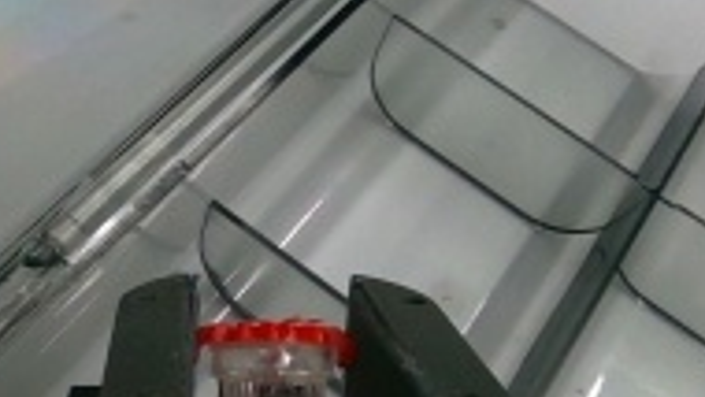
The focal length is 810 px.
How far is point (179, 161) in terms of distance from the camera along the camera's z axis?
11.1 cm

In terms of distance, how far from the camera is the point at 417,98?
0.574ft

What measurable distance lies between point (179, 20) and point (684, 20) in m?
0.114

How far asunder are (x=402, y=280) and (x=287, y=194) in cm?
2.9

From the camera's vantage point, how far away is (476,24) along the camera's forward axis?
210 millimetres

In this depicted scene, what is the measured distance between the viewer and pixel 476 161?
7.02 inches

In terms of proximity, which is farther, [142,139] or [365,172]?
[365,172]

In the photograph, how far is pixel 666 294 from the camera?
0.574 ft

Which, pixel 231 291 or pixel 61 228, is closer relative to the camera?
pixel 61 228

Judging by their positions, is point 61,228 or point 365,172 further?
point 365,172

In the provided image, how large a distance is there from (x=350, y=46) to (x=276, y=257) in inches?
1.92

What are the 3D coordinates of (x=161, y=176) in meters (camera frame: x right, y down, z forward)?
(-0.026, -0.003, 0.108)

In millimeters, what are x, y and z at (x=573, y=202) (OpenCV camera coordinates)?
(42, 1, 171)

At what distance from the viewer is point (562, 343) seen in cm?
16.5

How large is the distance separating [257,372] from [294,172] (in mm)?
85

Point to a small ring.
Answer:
(269,384)

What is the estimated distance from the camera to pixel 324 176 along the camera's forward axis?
0.171 meters

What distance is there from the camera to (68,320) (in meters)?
0.134
